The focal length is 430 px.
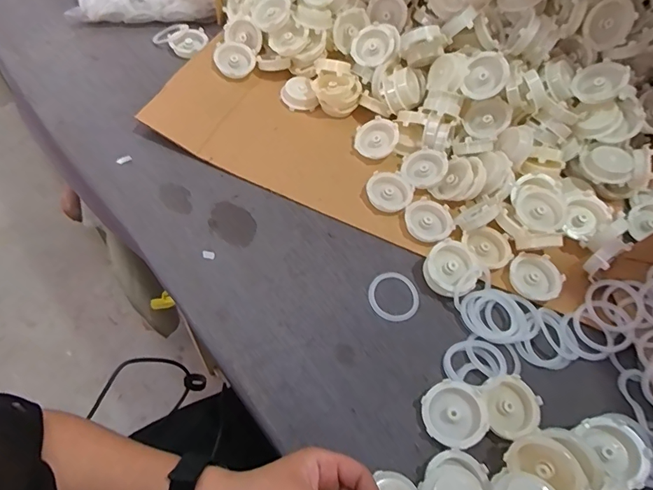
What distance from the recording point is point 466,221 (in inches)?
20.70

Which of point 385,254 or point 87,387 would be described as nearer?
point 385,254

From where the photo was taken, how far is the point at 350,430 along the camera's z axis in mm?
419

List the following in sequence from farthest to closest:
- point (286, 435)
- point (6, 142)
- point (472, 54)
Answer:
point (6, 142) > point (472, 54) > point (286, 435)

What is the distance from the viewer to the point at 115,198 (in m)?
0.509

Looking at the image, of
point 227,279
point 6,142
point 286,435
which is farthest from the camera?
point 6,142

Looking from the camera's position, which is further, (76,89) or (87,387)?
(87,387)

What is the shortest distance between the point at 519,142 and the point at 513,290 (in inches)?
7.51

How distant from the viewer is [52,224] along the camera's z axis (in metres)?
1.246

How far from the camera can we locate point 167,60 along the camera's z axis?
0.653 meters

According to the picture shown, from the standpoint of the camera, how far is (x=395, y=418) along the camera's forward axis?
42.8 cm

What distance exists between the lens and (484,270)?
0.519 meters

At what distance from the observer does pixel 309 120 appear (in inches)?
24.55

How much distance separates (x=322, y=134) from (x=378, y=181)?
0.115 metres

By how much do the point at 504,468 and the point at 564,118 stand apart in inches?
16.81

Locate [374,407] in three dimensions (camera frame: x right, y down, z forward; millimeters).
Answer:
(47, 160, 430)

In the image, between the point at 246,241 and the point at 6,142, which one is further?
the point at 6,142

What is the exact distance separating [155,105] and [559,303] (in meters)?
0.563

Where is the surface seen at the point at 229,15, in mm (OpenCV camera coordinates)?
(-146, -345, 641)

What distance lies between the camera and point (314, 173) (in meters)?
0.575

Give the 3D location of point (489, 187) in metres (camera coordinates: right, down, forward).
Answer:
(0.204, -0.073, 0.560)

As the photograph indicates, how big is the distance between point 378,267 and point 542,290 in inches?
7.60

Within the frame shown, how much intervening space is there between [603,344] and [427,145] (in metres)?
0.313
